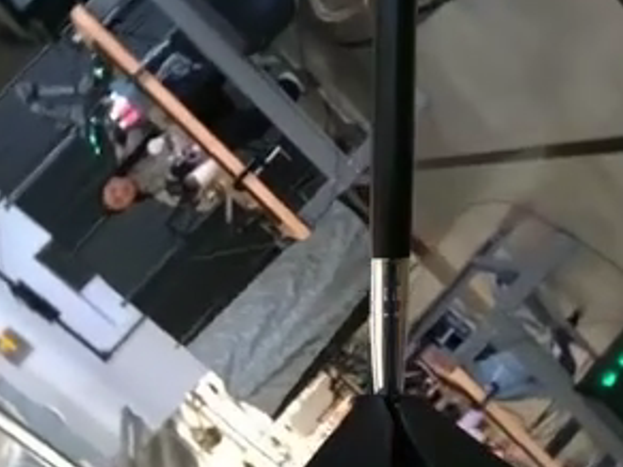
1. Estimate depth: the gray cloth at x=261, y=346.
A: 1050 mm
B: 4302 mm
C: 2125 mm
B: 4302 mm
